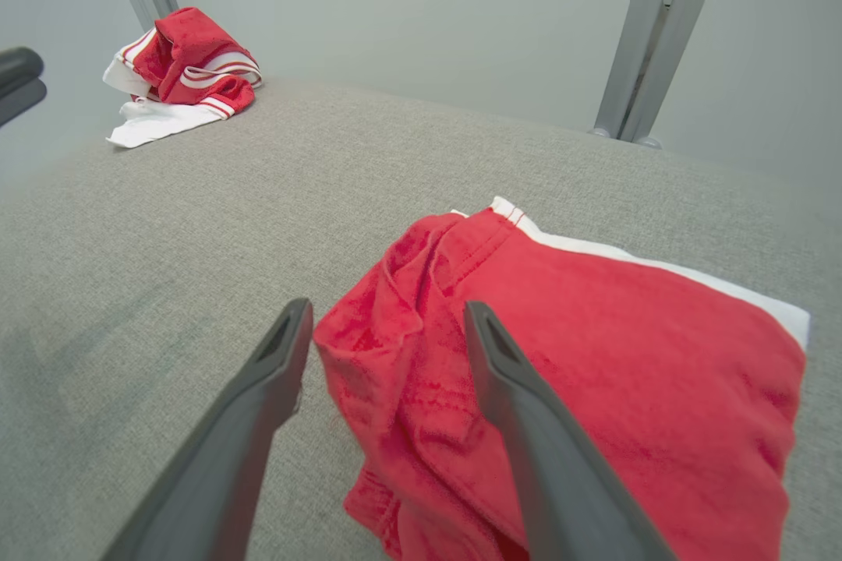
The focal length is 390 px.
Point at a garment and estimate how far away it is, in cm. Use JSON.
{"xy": [185, 67], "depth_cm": 39.5}
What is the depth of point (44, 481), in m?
0.184
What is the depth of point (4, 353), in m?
0.239
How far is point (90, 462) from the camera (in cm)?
18.5
